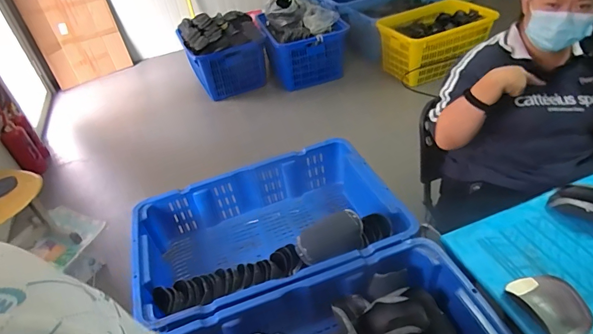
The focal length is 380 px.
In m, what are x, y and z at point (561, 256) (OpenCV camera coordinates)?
(0.550, 0.187, 0.812)

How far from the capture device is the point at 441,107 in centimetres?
117.7

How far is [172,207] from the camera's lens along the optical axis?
1.138 metres

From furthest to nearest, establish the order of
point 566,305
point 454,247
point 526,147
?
point 526,147
point 454,247
point 566,305

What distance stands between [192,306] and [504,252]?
67.9 cm

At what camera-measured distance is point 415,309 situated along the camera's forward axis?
777 mm

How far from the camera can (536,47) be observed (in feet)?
3.722

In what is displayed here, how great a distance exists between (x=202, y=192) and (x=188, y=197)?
0.044m

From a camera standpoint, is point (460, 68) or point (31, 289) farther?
point (460, 68)

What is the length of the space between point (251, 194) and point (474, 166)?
72.4cm

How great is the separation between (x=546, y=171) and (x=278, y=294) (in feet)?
2.753

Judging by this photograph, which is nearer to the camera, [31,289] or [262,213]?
[31,289]

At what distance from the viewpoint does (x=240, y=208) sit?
1.224 metres

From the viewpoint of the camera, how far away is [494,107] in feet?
3.648

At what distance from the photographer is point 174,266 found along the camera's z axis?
110.9 cm

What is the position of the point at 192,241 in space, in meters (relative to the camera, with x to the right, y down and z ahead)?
(-0.330, 0.235, 1.189)

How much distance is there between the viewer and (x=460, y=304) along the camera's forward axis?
800 millimetres

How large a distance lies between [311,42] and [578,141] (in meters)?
2.030

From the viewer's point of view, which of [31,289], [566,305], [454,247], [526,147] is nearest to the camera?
[31,289]

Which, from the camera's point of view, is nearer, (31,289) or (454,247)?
(31,289)

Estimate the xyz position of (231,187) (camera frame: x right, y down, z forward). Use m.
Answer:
(-0.202, 0.064, 1.173)

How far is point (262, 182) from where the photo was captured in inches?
46.83

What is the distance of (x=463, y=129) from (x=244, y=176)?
65.7 centimetres
